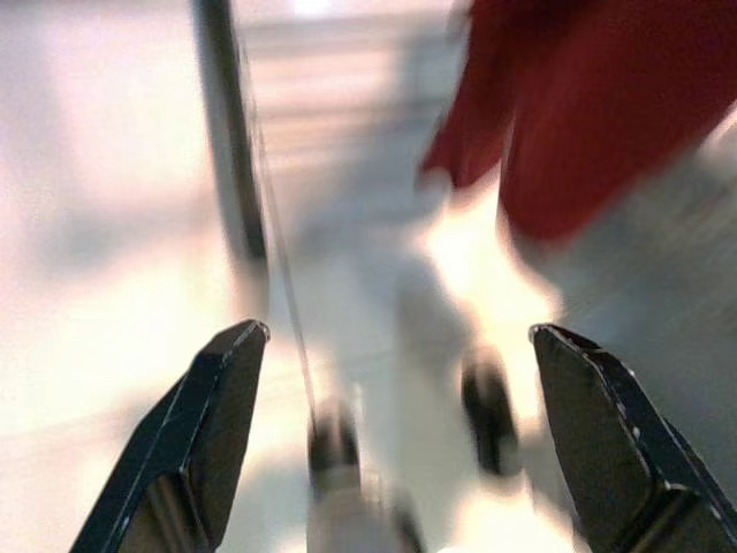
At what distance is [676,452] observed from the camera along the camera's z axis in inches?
2.74

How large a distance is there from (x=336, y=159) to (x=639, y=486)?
733 mm

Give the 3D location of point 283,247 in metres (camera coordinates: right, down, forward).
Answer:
(-0.129, -0.039, 0.699)

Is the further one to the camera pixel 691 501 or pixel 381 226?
pixel 381 226

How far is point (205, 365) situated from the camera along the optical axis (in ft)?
0.273

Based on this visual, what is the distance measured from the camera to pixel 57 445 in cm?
58.3

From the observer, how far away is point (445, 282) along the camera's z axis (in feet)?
2.422

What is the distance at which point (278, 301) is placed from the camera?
67.0cm

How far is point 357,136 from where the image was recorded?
782 mm

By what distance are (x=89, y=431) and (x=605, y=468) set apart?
674 mm

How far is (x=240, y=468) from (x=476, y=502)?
646 mm

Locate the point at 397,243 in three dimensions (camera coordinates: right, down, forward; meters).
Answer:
(0.045, -0.048, 0.748)

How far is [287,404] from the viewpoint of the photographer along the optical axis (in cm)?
63.8

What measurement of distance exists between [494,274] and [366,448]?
1.106 ft

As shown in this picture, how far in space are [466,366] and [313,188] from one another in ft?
1.198

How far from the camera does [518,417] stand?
0.688 m

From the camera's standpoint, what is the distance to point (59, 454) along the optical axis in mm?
581

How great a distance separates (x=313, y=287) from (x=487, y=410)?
1.005ft

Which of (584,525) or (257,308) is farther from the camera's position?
(257,308)

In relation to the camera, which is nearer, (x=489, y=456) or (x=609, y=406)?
(x=609, y=406)

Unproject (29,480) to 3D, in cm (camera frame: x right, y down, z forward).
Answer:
(-41.9, 25.6, 56.9)
